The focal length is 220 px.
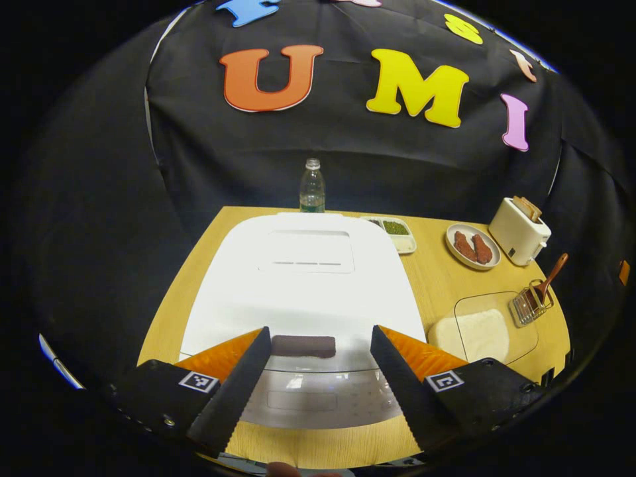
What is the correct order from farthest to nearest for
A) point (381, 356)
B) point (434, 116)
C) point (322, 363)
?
point (434, 116) > point (322, 363) > point (381, 356)

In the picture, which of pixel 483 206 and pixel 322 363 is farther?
pixel 483 206

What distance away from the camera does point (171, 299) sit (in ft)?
1.14

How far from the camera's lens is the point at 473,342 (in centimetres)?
24.1

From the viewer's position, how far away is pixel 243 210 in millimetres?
655

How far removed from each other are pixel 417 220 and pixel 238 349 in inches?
24.67

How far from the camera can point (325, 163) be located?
2.020 ft

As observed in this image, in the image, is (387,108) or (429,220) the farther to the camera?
(429,220)

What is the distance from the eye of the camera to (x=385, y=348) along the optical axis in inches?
4.64

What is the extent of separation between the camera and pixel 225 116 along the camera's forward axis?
50.1 cm

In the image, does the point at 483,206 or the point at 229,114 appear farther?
the point at 483,206

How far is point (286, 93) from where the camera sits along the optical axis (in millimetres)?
477

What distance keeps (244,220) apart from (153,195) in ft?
1.20

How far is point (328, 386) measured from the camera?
12.5cm

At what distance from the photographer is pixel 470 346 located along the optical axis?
0.24 meters

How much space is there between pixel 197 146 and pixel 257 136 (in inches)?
8.26

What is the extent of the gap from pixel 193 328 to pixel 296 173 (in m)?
0.58

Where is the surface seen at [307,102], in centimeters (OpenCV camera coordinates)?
(-3.7, -45.1, 49.8)

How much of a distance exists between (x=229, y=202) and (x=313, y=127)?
405mm

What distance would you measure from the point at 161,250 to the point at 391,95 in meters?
0.98

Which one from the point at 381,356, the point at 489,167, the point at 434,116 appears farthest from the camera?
the point at 489,167

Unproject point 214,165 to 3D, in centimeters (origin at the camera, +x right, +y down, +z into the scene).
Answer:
(-34.5, -27.5, 60.4)

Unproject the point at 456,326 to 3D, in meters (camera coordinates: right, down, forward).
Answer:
(0.232, 0.169, 0.271)
